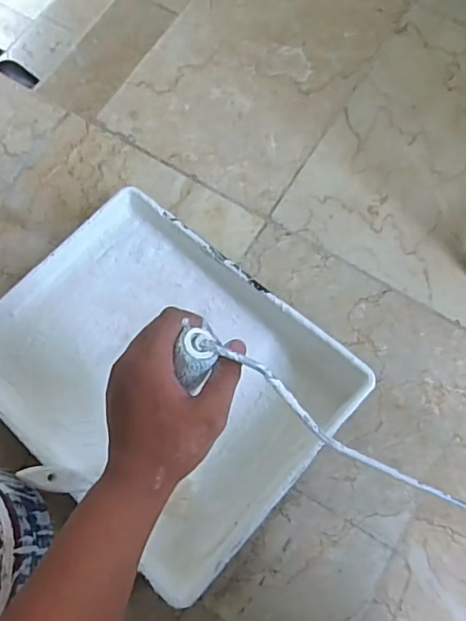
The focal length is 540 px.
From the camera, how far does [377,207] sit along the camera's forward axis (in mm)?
677

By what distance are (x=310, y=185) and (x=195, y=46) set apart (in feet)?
0.83

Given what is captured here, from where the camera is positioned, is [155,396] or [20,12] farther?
[20,12]

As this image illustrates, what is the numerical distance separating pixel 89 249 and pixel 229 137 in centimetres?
23.7

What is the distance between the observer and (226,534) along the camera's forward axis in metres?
0.55

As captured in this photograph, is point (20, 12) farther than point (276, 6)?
Yes

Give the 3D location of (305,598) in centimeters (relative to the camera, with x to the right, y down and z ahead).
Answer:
(7.1, 28.6, 53.8)

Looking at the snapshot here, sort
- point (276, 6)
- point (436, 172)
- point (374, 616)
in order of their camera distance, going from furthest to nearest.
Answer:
1. point (276, 6)
2. point (436, 172)
3. point (374, 616)

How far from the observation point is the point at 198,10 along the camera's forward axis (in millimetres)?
754

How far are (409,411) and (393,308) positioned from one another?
119 millimetres

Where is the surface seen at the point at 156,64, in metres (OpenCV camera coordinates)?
(-0.102, -0.328, 0.726)

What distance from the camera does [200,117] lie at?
71.0 centimetres

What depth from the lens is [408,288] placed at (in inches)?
25.49

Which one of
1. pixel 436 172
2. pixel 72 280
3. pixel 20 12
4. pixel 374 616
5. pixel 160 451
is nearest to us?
pixel 160 451

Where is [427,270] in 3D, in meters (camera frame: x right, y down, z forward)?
(0.229, -0.047, 0.651)

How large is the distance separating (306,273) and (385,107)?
24.9cm

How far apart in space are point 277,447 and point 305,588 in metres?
0.14

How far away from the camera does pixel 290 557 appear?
0.55 meters

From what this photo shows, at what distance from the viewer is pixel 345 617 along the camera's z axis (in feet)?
1.75

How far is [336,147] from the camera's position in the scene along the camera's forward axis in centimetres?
69.8

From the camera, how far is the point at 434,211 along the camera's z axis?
26.83 inches

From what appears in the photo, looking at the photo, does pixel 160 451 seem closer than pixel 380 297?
Yes

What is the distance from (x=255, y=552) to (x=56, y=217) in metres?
0.45
